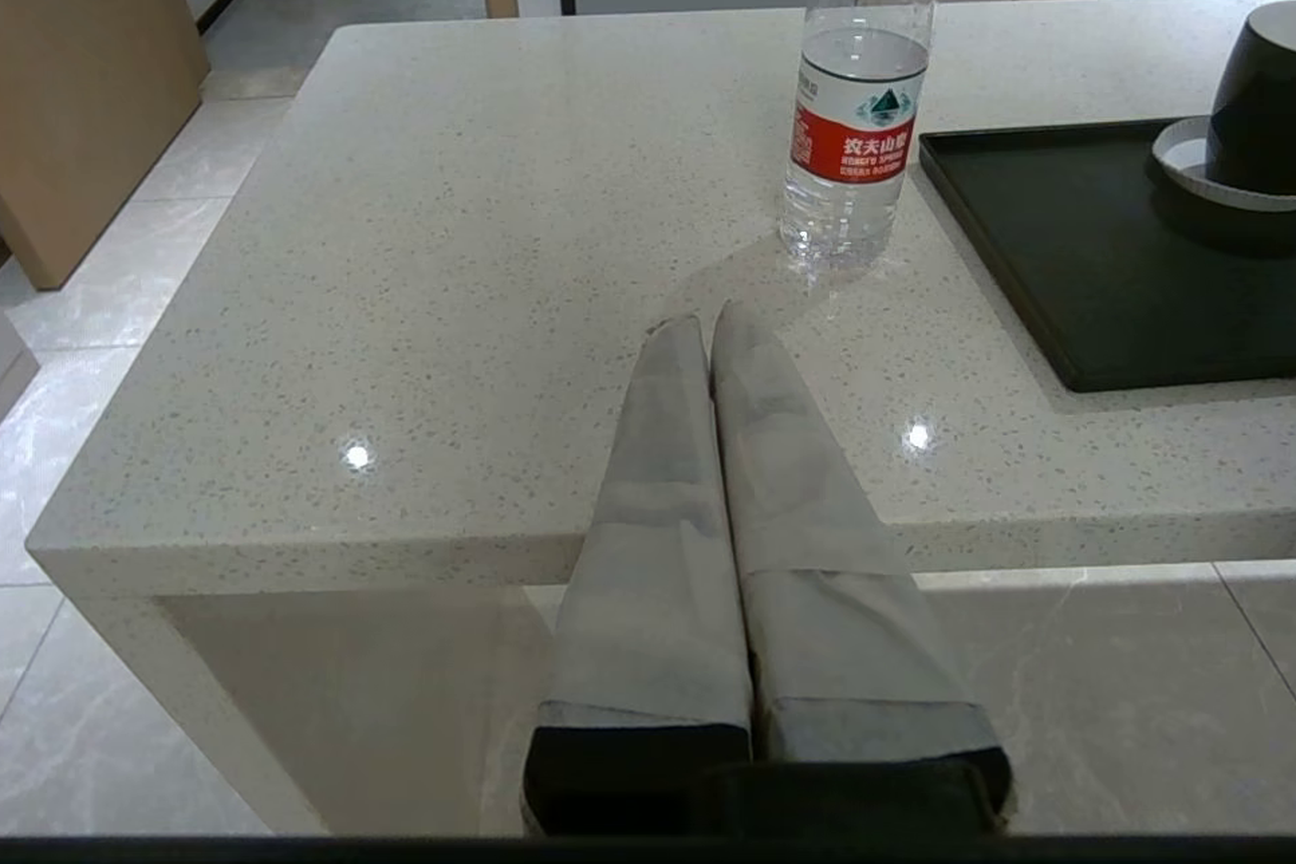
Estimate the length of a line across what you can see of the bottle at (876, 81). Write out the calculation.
Actual size ≈ 5.8 cm
Endpoints: (801, 72), (919, 87)
Size in the image = sqrt((919 - 801)^2 + (87 - 72)^2) = 119 px
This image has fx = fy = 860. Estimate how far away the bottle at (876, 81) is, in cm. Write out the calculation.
Depth = focal length * actual size / size in the image = 860 * 5.8 / 119 = 41.9 cm
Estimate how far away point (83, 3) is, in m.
2.311
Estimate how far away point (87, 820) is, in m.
1.182
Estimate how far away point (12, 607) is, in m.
1.443
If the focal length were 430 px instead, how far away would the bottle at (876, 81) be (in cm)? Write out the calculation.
Depth = focal length * actual size / size in the image = 430 * 5.8 / 119 = 21.0 cm
